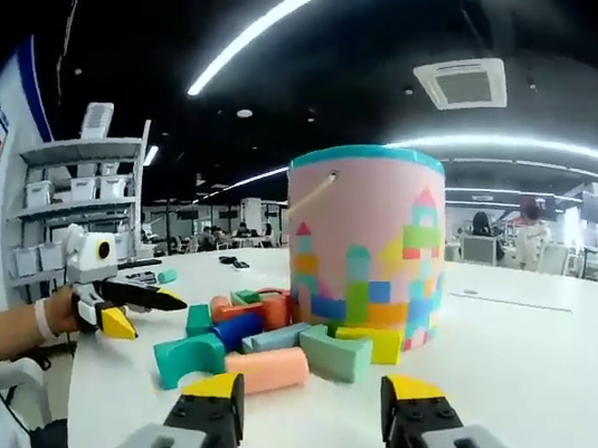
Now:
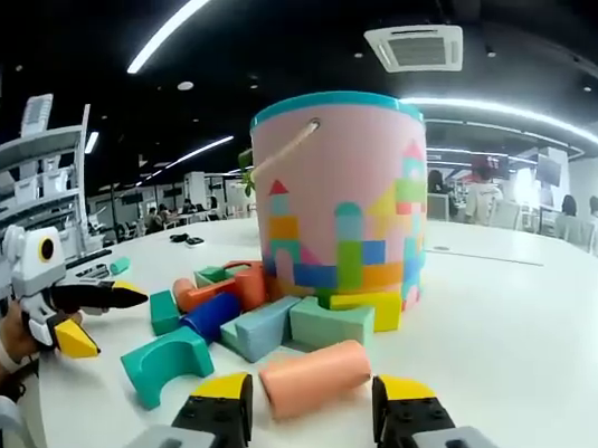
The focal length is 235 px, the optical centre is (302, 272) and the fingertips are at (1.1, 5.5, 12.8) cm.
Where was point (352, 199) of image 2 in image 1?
[363, 243]
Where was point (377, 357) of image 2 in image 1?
[370, 384]
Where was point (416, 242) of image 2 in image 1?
[425, 285]
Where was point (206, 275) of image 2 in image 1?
[241, 296]
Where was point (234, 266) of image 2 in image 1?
[266, 292]
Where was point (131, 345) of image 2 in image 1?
[164, 338]
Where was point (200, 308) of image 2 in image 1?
[229, 322]
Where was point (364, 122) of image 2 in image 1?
[379, 174]
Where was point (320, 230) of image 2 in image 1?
[334, 269]
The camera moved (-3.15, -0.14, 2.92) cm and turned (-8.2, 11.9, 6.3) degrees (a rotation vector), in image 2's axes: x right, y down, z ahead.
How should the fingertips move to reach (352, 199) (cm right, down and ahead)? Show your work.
Match in image 1: (363, 243)
Lens distortion: small
With the camera's turn undone = (363, 243) rotated by (8.2, -11.9, -6.3) degrees = (309, 205)
Shift in x = 309 − 352 = -43 px
Pixels from centre = 309 − 302 = 7 px
Depth = (focal length × move right − pixels from centre × move ahead) / shift = (235 × (-3.15) − 7 × 2.92) / (-43) = (-740.25 − 20.44) / (-43) = -760.69 / (-43) = 17.7 cm
Right of the camera ≈ 3.9 cm
Down from the camera ≈ -5.8 cm
From the fingertips = (right, down, depth) − fingertips = (3.9, -5.8, 17.7) − (1.1, 5.5, 12.8) = (2.8, -11.3, 4.9) cm
Is that point where the fingertips would close? no
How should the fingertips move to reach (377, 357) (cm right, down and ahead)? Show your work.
Match in image 1: (370, 384)
Lens distortion: large, but it mostly cancels out here
With the camera's turn undone = (370, 384) rotated by (8.2, -11.9, -6.3) degrees = (326, 337)
Shift in x = 326 − 377 = -51 px
Pixels from centre = 326 − 302 = 24 px
Depth = (focal length × move right − pixels from centre × move ahead) / shift = (235 × (-3.15) − 24 × 2.92) / (-51) = (-740.25 − 70.08) / (-51) = -810.33 / (-51) = 15.9 cm
Right of the camera ≈ 5.5 cm
Down from the camera ≈ 6.3 cm
From the fingertips = (right, down, depth) − fingertips = (5.5, 6.3, 15.9) − (1.1, 5.5, 12.8) = (4.4, 0.8, 3.1) cm
Is that point where the fingertips would close? no
